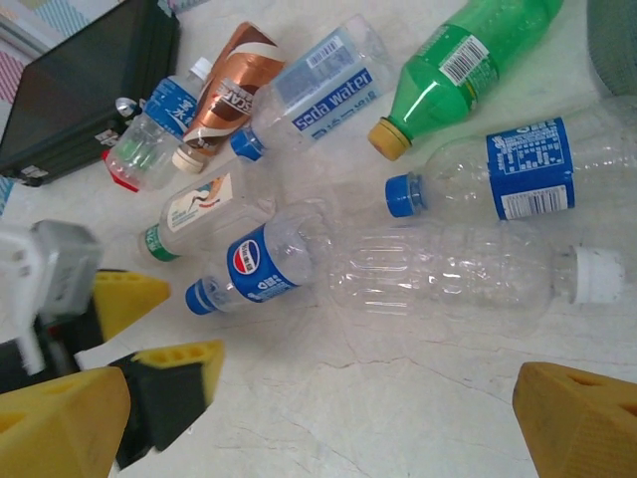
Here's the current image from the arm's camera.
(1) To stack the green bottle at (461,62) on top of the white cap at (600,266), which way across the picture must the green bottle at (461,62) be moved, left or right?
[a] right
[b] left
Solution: [a] right
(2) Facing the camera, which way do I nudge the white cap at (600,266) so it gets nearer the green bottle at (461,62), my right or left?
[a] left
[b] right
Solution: [b] right
